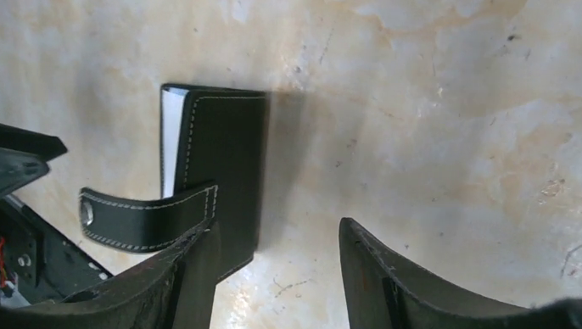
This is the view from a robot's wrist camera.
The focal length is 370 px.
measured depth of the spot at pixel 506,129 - 15.6 centimeters.
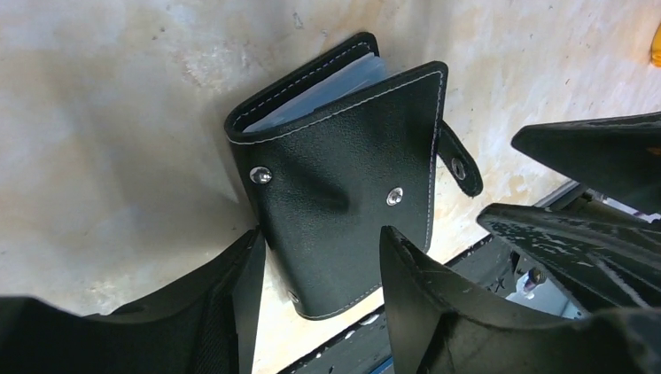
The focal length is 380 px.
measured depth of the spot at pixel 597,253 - 12.2 centimeters.
